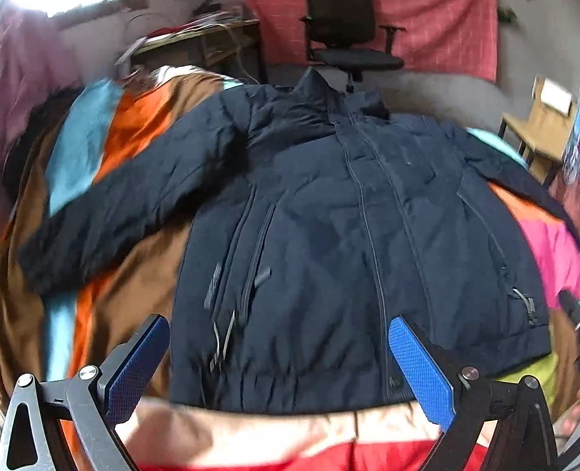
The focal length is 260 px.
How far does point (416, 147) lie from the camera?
0.46m

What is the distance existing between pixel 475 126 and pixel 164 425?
2506mm

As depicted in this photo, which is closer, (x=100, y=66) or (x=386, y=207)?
(x=386, y=207)

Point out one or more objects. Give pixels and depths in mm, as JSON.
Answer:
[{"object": "multicoloured patchwork quilt", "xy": [127, 125], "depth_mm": 498}]

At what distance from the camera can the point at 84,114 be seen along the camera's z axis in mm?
421

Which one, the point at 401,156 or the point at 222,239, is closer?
the point at 222,239

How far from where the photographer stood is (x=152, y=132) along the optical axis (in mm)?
511

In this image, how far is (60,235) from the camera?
287 mm

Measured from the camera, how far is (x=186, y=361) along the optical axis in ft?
0.70

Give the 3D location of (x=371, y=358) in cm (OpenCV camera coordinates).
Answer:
(7.8, 11.6, 22.0)

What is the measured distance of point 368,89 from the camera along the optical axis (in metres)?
1.68

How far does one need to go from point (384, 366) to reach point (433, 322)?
0.221ft

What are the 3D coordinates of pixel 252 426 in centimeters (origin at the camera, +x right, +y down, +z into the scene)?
(-3.5, 18.9, 20.7)

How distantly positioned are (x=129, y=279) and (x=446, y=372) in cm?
35.9

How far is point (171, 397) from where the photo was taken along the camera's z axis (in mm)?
196

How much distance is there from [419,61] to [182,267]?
2016 mm

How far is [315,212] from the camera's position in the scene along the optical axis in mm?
352

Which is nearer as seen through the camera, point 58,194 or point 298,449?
point 298,449
